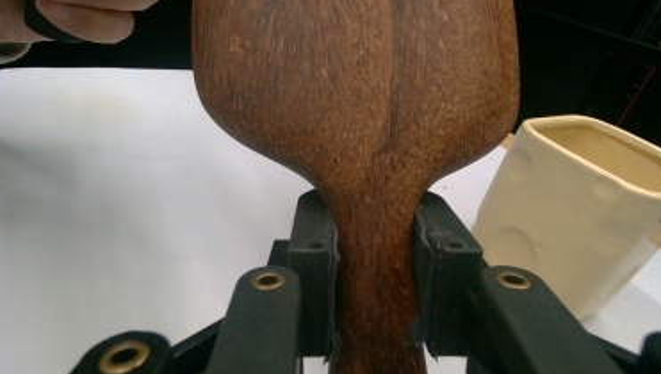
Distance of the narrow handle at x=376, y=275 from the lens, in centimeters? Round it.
Its depth is about 8 centimeters.
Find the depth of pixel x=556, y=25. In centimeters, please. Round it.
That's 130 centimeters.
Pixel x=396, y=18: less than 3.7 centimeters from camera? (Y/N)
N.
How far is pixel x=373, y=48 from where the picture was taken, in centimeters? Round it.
About 7 centimeters.
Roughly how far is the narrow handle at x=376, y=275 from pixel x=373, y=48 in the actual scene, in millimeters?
43 millimeters
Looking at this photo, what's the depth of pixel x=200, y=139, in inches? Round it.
Depth: 14 inches.
